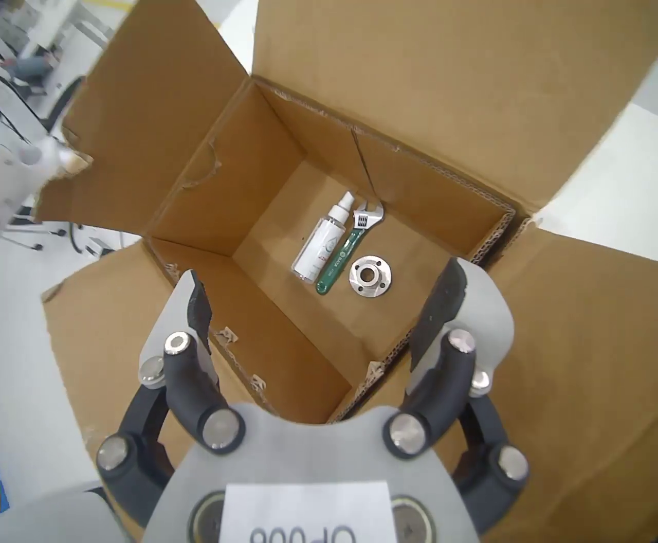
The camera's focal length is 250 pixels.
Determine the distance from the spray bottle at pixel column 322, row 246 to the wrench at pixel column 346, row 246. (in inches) About 1.4 in
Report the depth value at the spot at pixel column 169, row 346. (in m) About 0.080 m
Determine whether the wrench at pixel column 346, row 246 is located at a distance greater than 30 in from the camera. No
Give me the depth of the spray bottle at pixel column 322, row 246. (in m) About 0.339 m
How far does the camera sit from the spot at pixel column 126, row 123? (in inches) About 8.4 in
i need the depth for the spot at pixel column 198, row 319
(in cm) About 9.6 cm
